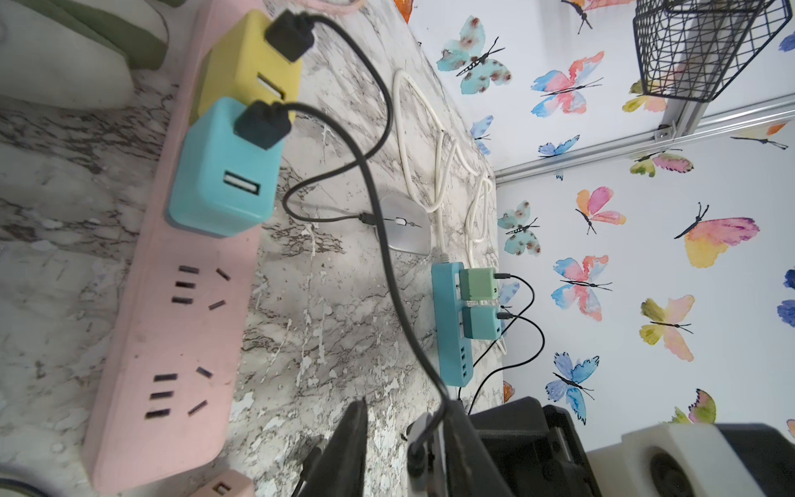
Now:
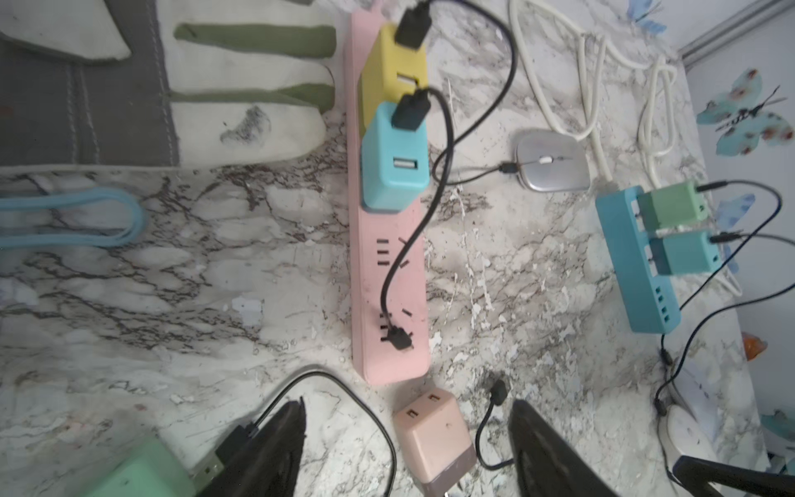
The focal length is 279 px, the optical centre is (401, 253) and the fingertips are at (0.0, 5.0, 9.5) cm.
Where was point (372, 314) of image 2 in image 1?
[139, 376]
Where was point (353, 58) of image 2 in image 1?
[207, 26]
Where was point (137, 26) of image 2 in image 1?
out of view
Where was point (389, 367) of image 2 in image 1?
[149, 459]
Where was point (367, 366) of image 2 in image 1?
[104, 462]
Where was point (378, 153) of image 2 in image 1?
[203, 157]
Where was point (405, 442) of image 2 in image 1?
out of view
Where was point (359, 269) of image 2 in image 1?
[134, 305]
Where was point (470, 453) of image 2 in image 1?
out of view
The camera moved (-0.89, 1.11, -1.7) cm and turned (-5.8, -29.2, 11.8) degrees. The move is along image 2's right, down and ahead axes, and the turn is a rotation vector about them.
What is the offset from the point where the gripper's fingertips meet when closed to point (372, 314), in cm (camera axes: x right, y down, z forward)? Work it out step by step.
In image 1: (139, 376)
Lens distortion: small
With the camera's turn undone = (139, 376) rotated by (5.8, 29.2, -11.8) degrees = (353, 344)
Shift in y = 344 - 314 = 30 px
Pixels from centre = 344 - 253 = 91 px
Depth = (focal length · move down - pixels from centre · move ahead) / shift = (279 · 1.11 - 91 · (-1.7)) / 30 = (309.69 - (-154.7)) / 30 = 464.39 / 30 = 15.5 cm
Right of the camera ≈ -1.6 cm
Down from the camera ≈ 3.2 cm
From the fingertips = (right, down, depth) - fingertips = (-1.6, 3.2, 15.5) - (0.0, 5.0, 9.5) = (-1.6, -1.8, 6.0) cm
Would closing now pinch that exact spot? no
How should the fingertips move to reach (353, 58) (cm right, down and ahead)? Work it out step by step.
In image 1: (207, 26)
Lens distortion: small, but non-square pixels can throw off triangulation
Estimated depth ≈ 18.3 cm
Right of the camera ≈ -3.1 cm
Down from the camera ≈ -12.0 cm
From the fingertips = (right, down, depth) - fingertips = (-3.1, -12.0, 18.3) - (0.0, 5.0, 9.5) = (-3.1, -17.0, 8.8) cm
Would closing now pinch that exact spot? no
